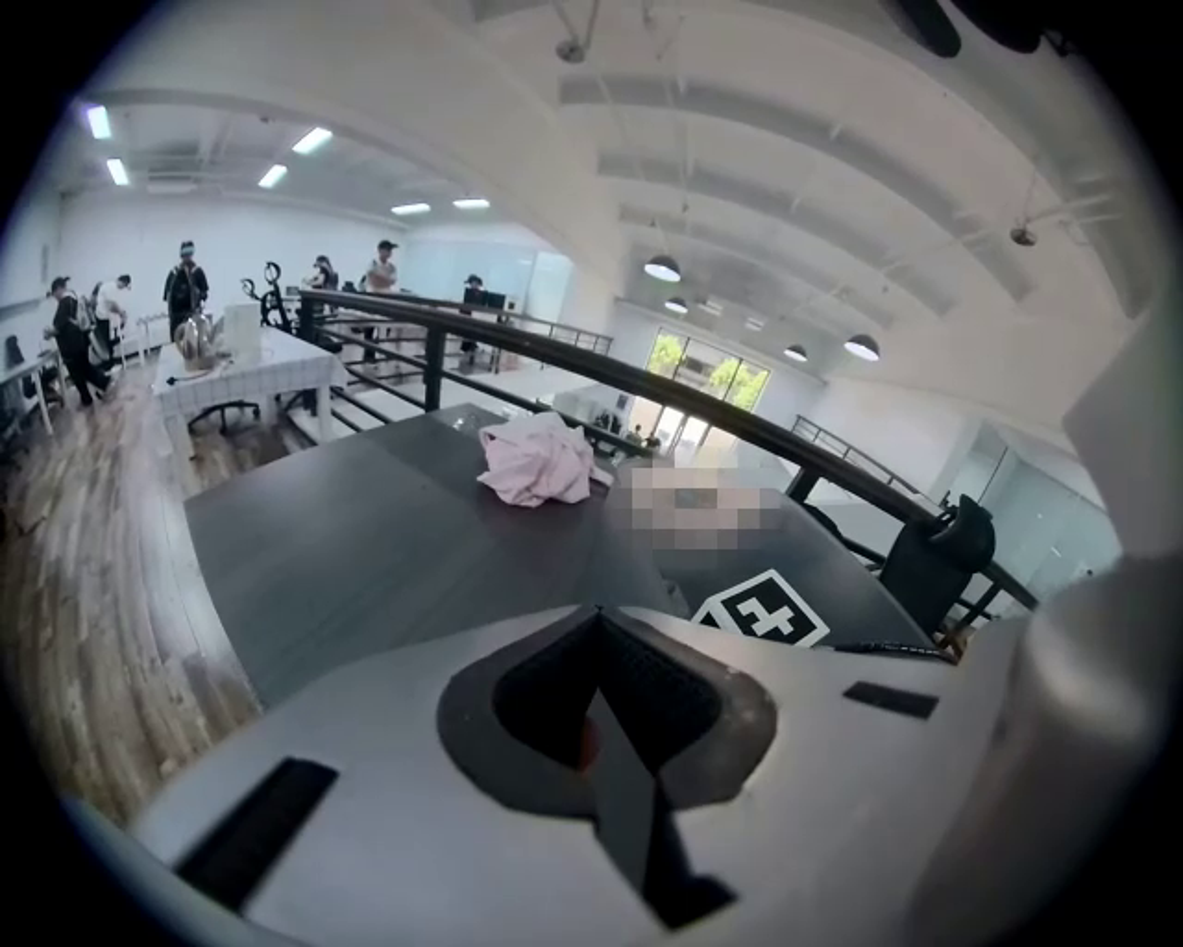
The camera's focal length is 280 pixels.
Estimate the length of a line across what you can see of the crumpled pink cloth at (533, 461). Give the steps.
Physical size ≈ 24.1 cm
Edge pixels: (487, 468), (591, 453)
Size in the image = sqrt((591 - 487)^2 + (468 - 453)^2) = 105 px
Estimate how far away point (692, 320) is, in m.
6.025
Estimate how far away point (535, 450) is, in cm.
55.9
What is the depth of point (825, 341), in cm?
498.7
